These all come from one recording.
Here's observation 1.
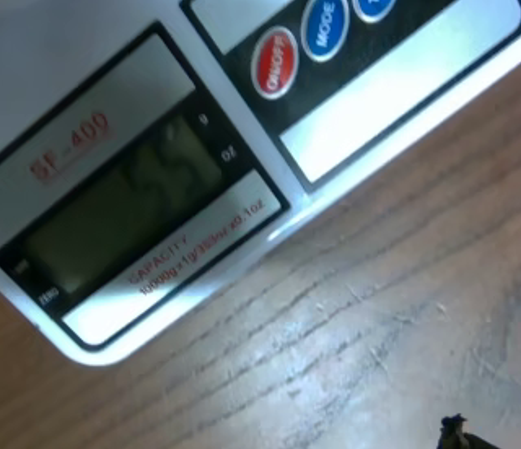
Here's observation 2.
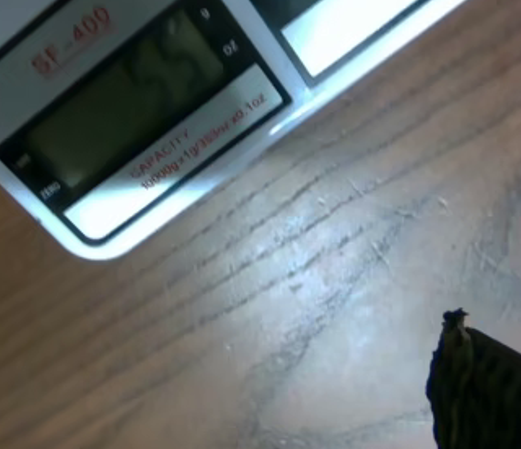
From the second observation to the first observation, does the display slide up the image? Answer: No
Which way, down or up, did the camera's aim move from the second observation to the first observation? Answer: Up
